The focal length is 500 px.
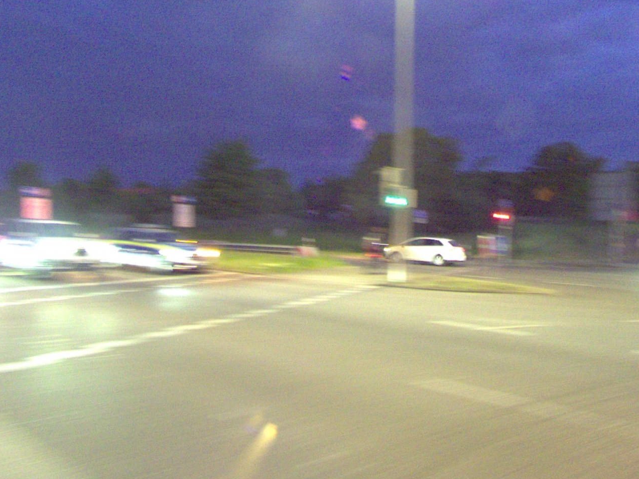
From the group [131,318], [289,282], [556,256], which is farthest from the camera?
[556,256]

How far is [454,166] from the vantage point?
44.7 metres

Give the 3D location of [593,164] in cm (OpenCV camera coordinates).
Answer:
(3196, -846, 6011)

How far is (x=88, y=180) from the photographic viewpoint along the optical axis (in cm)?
5992

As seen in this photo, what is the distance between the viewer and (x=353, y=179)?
47.8 m

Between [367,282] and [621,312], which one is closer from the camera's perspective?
[621,312]

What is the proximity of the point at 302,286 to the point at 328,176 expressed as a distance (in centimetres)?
3788

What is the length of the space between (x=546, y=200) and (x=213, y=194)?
4129cm

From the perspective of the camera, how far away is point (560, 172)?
207 ft

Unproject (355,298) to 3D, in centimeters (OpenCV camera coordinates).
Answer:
(81, 131, 1152)

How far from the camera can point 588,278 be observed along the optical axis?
19637 millimetres

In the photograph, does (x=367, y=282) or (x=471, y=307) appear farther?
(x=367, y=282)

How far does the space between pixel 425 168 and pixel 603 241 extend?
58.9 feet

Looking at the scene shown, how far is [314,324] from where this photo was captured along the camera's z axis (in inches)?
318

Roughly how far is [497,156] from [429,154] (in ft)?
35.9

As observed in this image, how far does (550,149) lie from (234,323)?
62.7 metres

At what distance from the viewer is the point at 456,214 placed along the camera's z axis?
153 ft

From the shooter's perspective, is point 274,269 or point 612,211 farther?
point 612,211

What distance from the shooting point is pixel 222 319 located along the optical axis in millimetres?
8182

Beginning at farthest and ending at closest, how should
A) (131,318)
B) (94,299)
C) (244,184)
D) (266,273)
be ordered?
(244,184) → (266,273) → (94,299) → (131,318)

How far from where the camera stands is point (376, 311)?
9.76 metres

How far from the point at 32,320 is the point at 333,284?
837cm

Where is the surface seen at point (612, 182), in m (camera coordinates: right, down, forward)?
(20.65, -3.85, 36.36)
